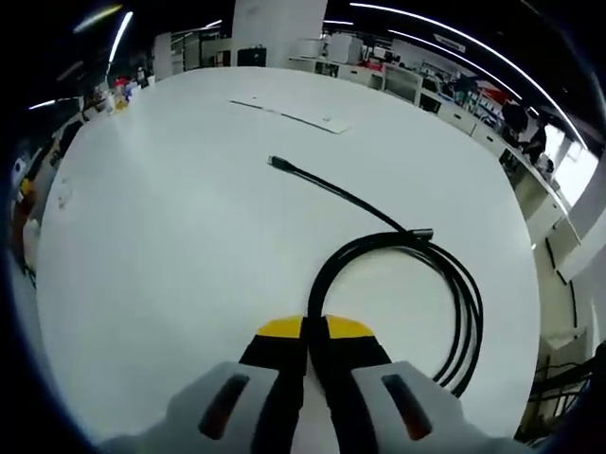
Of the spot at pixel <324, 206> and the white table at <170, 245>, the one farther from the camera is the spot at pixel <324, 206>.
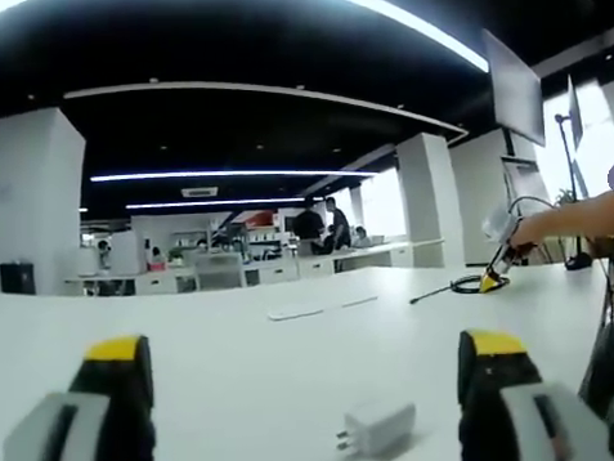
Of the white charger adapter at <377, 430> and the spot at pixel <398, 308>, the one farther from the camera is the spot at pixel <398, 308>.
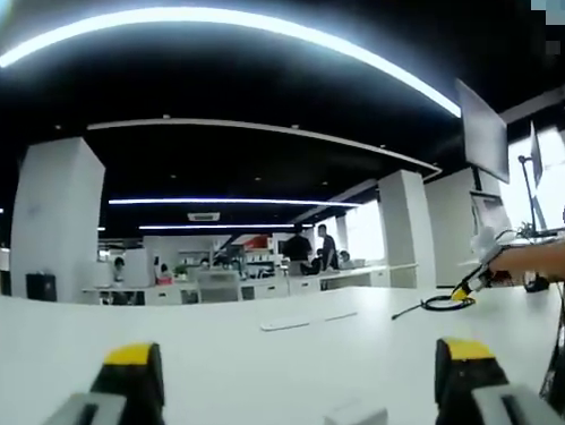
Of the spot at pixel <402, 74> and the white desk at <211, 359>, the one farther from the camera is the spot at pixel <402, 74>.
